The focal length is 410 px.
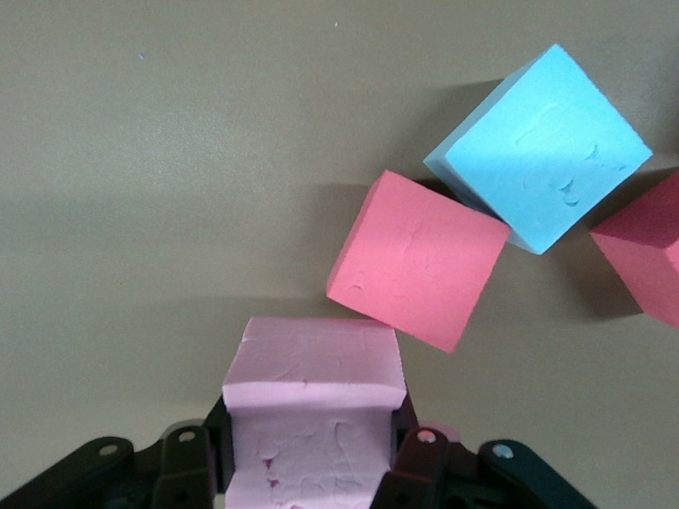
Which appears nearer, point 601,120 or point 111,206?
point 601,120

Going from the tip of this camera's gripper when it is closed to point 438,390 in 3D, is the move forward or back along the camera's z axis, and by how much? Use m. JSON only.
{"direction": "forward", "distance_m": 0.089}

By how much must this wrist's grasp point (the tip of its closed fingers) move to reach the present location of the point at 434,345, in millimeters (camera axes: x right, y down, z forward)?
(51, -24, 20)

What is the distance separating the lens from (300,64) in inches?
8.64

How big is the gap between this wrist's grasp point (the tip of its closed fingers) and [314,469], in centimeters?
3.3

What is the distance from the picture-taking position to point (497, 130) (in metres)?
0.17

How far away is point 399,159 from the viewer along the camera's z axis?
0.23 m

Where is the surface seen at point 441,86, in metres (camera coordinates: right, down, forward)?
(0.053, -0.092, 0.218)

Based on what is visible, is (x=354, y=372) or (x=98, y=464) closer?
(x=98, y=464)

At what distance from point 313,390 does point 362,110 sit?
15.5 centimetres

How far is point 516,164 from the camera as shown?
168mm

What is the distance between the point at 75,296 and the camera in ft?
0.83

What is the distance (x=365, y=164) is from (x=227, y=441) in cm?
15.6

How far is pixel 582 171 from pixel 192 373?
0.788 feet

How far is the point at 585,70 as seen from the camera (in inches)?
8.41

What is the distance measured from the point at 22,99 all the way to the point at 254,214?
0.14 m

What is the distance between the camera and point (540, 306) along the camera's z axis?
24.0cm

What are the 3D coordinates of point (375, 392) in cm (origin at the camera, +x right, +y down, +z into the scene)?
(1.0, 4.2, 13.0)

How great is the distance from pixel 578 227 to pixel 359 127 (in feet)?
0.44

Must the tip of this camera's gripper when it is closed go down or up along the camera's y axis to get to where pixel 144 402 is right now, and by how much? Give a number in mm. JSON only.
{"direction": "down", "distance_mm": 31}

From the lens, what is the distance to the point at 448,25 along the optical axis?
0.21 m

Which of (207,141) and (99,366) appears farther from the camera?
(99,366)

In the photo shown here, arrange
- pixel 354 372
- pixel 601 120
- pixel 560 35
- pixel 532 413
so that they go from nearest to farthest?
pixel 354 372 → pixel 601 120 → pixel 560 35 → pixel 532 413

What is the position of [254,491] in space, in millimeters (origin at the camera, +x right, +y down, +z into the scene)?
(-29, 75, 132)

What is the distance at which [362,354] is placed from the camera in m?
0.15

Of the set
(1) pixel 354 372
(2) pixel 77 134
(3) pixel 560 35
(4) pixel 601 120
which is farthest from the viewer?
(2) pixel 77 134

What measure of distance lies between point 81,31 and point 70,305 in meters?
0.16
